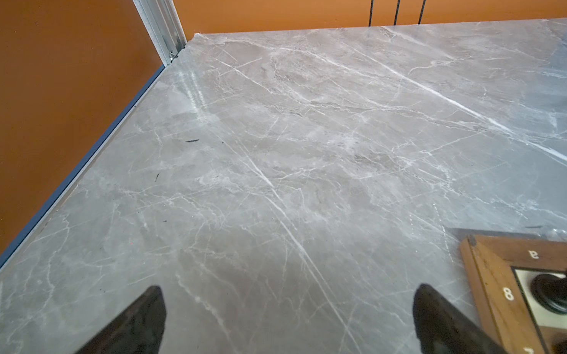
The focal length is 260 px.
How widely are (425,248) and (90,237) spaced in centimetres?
25.1

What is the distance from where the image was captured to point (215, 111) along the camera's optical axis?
0.953 feet

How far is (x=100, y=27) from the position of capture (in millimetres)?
341

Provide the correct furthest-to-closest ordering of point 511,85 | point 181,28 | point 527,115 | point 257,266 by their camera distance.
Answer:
point 181,28 > point 511,85 > point 527,115 > point 257,266

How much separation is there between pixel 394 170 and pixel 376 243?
0.212ft

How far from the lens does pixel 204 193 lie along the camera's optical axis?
8.87 inches

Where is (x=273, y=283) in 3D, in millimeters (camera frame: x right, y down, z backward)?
(-6, 64, -175)

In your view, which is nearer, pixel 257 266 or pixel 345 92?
pixel 257 266

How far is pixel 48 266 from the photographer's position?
0.204 metres

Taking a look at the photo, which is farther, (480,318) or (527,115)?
(527,115)

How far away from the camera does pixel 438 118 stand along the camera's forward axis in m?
0.242

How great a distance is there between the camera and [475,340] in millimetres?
69

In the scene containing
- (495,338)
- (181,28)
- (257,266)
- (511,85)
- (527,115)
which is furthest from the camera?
(181,28)

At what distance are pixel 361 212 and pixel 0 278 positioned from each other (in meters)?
0.271

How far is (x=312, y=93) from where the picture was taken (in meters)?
0.289

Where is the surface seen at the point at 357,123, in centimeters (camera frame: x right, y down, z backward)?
(7.3, -5.0, -25.1)

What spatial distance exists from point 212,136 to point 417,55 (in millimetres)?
267

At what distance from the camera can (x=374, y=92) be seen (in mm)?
277

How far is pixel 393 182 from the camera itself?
20.7 cm

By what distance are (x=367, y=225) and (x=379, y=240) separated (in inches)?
0.49

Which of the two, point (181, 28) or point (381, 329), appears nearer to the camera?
point (381, 329)

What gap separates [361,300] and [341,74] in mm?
238

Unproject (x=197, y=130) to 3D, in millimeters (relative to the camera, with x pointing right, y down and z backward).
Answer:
(-92, -47, -275)
